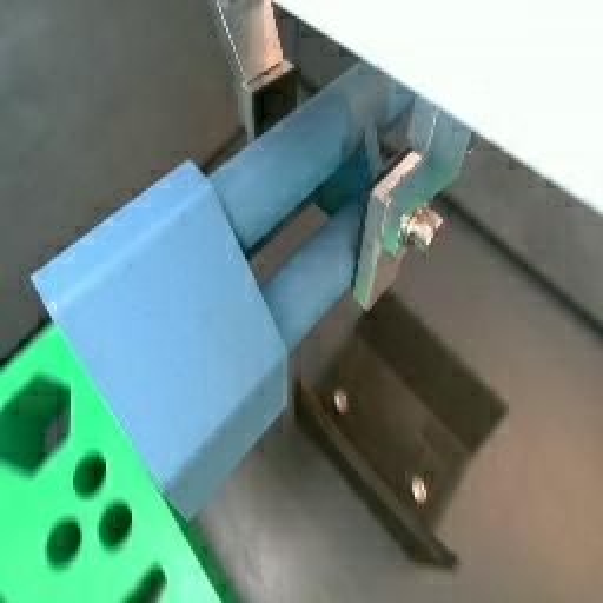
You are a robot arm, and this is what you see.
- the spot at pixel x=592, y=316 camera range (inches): 12.8
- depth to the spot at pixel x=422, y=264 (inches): 13.9
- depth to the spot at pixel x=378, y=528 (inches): 10.8
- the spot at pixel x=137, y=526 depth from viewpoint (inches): 9.1
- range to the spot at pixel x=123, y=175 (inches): 13.6
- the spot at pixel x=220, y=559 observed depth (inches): 10.6
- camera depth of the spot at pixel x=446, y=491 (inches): 10.9
